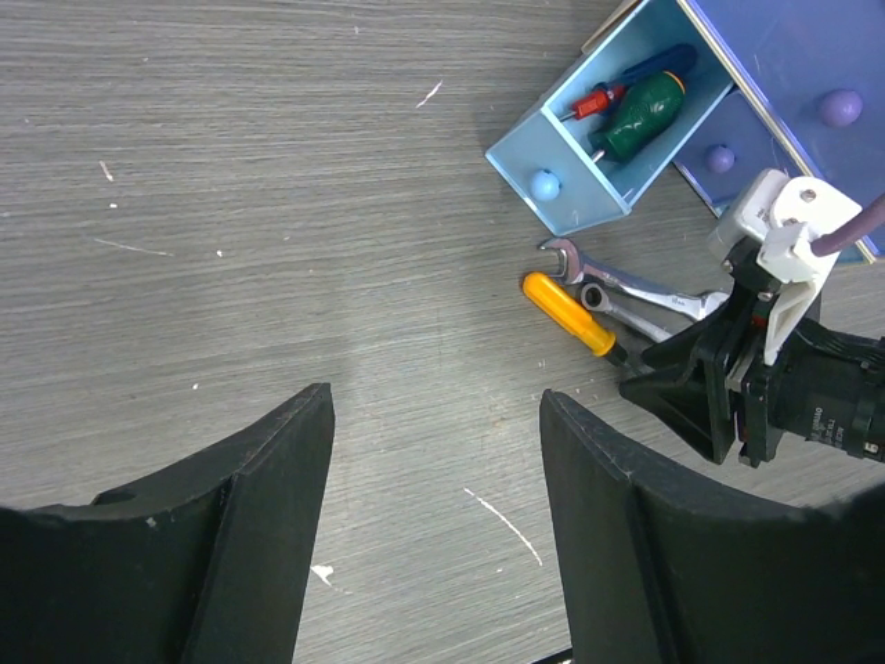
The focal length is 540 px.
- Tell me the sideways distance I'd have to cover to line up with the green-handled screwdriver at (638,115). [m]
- 0.123 m to the right
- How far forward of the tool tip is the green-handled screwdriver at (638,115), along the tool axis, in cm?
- 23.9 cm
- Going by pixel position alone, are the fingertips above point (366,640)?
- yes
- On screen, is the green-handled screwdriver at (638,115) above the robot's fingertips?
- yes
